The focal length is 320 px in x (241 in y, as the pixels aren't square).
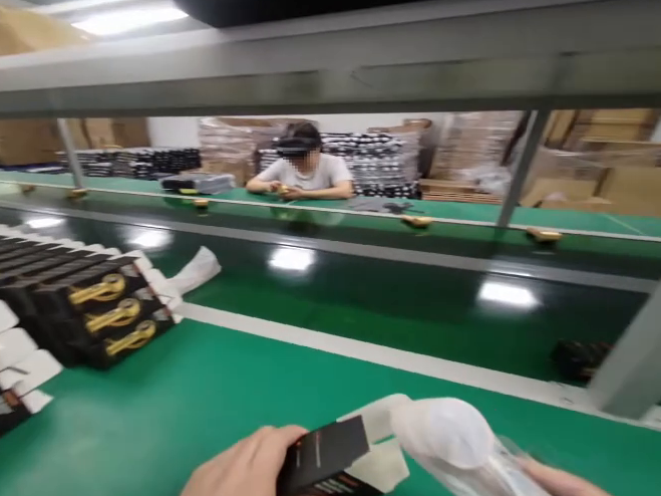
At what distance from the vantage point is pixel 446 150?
4706 mm

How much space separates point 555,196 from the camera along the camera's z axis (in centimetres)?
332.8

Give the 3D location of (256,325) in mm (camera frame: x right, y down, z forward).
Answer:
(-115, 159, 489)

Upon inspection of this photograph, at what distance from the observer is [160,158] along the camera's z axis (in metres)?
5.249

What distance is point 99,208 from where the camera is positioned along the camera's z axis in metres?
1.528

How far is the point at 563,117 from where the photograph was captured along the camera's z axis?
11.909ft

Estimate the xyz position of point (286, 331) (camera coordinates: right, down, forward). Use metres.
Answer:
(-0.067, 0.164, 0.476)

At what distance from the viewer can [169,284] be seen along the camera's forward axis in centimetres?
52.4

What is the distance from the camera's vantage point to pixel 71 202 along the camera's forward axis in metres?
1.414

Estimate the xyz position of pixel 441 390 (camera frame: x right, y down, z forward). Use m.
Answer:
(0.134, 0.232, 0.412)

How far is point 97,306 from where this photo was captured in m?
0.380

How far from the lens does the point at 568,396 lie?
405 mm
